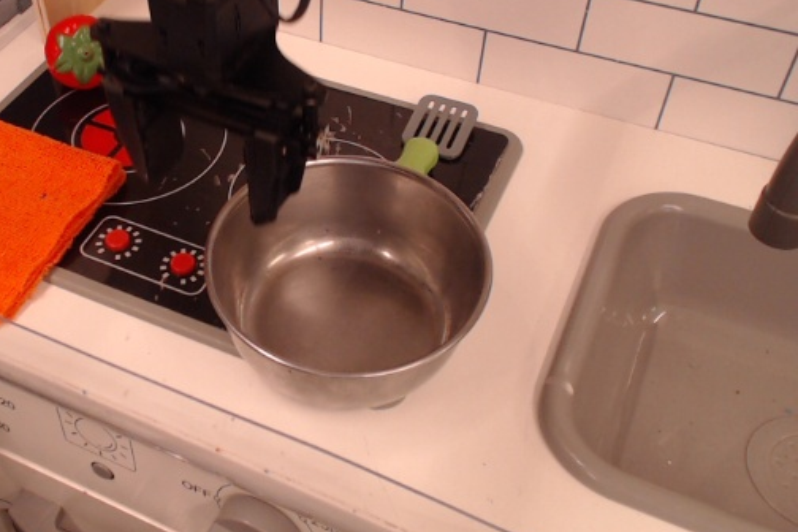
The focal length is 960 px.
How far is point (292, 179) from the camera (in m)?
0.393
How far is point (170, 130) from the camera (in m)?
0.409
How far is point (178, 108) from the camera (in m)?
0.378
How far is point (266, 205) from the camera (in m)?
0.375
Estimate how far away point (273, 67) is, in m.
0.354
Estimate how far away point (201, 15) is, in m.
0.329
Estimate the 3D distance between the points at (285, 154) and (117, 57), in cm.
8.0
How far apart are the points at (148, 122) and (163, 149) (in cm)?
2.1
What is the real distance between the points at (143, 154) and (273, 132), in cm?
7.1
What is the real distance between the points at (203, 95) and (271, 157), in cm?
4.1
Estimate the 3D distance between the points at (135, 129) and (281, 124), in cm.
6.7
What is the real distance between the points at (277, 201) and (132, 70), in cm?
7.7
